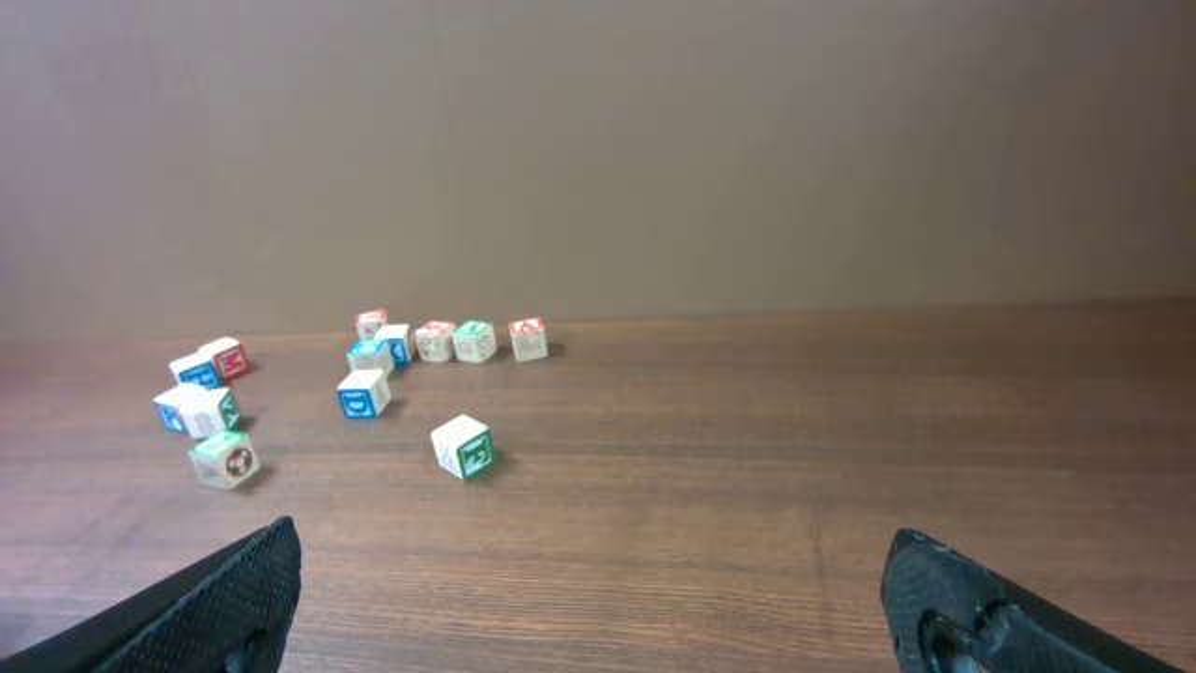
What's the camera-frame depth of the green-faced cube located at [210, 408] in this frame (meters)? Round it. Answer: 0.50 m
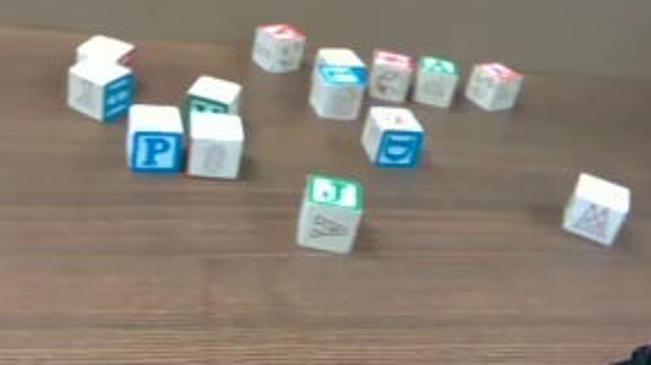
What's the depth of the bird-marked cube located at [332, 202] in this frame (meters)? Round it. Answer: 0.40 m
